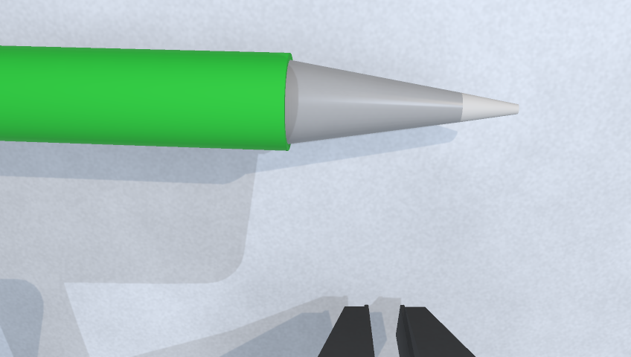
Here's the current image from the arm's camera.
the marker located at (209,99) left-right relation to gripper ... left
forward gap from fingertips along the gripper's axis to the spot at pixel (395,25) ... 0.6 inches
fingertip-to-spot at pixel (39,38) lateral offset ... 2.4 inches to the left
